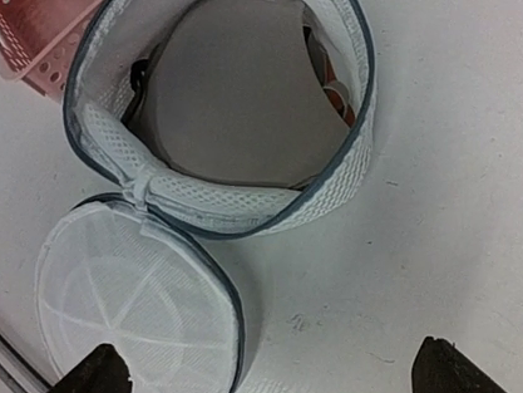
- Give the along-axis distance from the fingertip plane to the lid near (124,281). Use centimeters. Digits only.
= 11.5
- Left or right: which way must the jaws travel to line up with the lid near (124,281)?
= left
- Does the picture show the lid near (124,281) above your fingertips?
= yes
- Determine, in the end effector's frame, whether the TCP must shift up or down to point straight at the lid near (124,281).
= down
